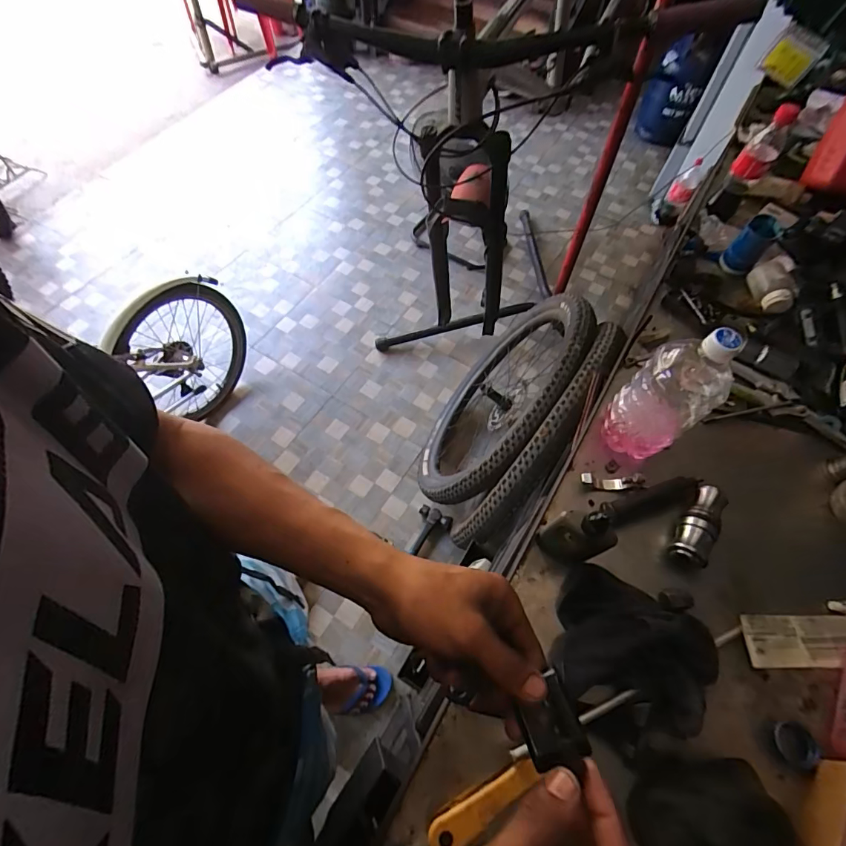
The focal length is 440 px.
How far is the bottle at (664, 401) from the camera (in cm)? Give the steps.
Opposite edges: (605, 444), (741, 336)
Physical size ≈ 20.7 cm
Size in the image = √((741 − 605)² + (444 − 336)²) = 174 px
Depth = focal length × physical size ÷ size in the image = 440 × 20.7 ÷ 174 = 52.3 cm
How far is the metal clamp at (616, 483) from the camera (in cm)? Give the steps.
Opposite edges: (580, 481), (644, 483)
Physical size ≈ 8.4 cm
Size in the image = √((644 − 580)² + (483 − 481)²) = 64 px
Depth = focal length × physical size ÷ size in the image = 440 × 8.4 ÷ 64 = 57.8 cm
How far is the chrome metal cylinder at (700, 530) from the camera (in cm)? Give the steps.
Opposite edges: (714, 485), (681, 566)
Physical size ≈ 10.9 cm
Size in the image = √((714 − 681)² + (566 − 485)²) = 87 px
Depth = focal length × physical size ÷ size in the image = 440 × 10.9 ÷ 87 = 55.1 cm
